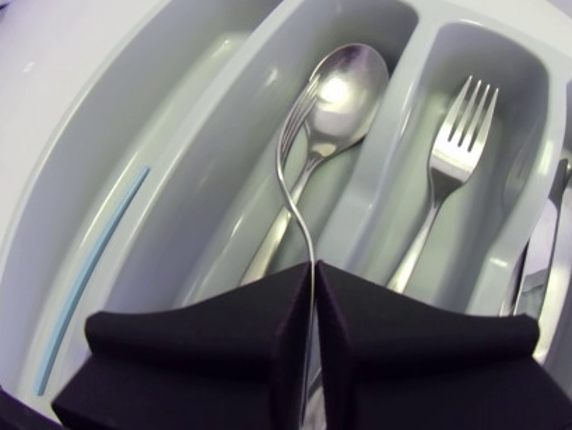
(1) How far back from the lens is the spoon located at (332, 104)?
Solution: about 149 mm
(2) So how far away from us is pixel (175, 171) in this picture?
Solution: about 111 mm
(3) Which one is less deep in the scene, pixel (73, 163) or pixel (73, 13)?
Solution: pixel (73, 163)
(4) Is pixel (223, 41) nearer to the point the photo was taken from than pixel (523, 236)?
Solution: no
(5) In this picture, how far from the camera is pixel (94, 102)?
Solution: about 144 mm
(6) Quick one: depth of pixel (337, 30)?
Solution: about 146 mm
